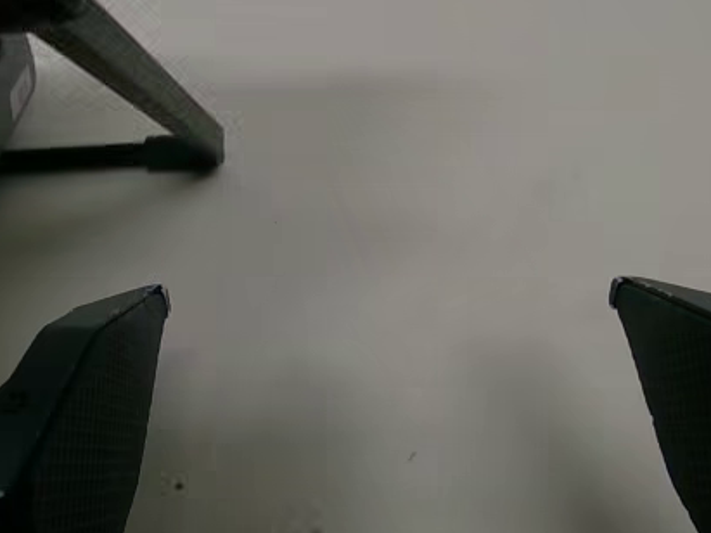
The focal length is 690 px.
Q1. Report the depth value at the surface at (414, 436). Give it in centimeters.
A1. The camera is 13.1 cm from the surface at (414, 436).

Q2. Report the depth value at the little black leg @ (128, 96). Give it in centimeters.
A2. The camera is 14.0 cm from the little black leg @ (128, 96).

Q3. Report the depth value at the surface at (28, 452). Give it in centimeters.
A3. The camera is 6.1 cm from the surface at (28, 452).

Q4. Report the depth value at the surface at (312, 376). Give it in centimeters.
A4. The camera is 14.0 cm from the surface at (312, 376).

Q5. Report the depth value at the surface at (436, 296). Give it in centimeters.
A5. The camera is 15.4 cm from the surface at (436, 296).

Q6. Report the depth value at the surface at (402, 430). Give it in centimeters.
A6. The camera is 13.2 cm from the surface at (402, 430).

